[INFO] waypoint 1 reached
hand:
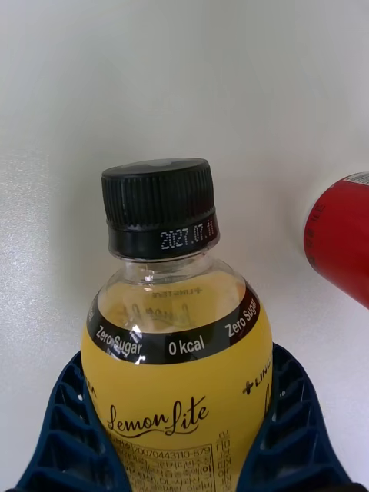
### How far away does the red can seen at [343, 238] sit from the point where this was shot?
114mm

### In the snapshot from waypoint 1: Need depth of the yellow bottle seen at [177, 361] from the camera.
79mm

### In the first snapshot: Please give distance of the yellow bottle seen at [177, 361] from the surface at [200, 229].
36mm

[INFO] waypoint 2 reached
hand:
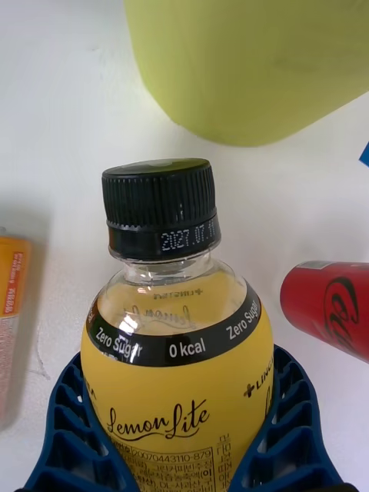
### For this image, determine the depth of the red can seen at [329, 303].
158mm

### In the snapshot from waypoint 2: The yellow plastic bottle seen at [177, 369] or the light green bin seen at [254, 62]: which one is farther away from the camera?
the light green bin

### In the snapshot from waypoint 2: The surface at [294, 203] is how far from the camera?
224mm

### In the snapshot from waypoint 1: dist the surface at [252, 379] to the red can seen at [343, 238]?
65mm

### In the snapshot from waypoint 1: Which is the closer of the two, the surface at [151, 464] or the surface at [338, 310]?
the surface at [151, 464]

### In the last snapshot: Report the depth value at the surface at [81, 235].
203mm

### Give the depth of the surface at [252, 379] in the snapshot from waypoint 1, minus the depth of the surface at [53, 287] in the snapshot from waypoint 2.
-113mm

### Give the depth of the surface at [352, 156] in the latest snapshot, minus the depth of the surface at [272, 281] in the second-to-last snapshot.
82mm

